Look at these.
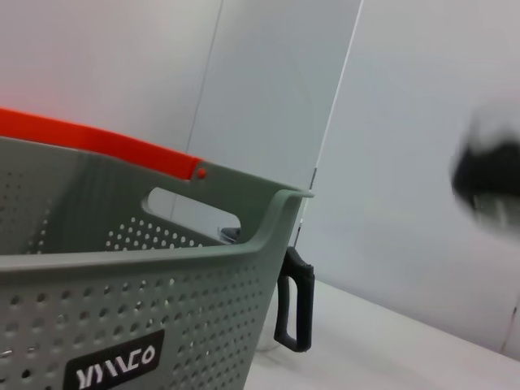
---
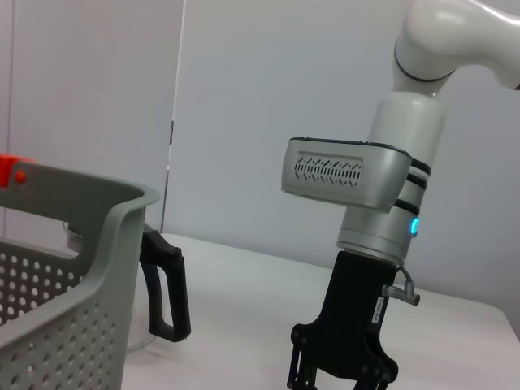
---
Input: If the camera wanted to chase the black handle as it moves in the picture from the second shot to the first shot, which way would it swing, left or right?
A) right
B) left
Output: A
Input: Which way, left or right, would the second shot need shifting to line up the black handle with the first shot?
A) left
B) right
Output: B
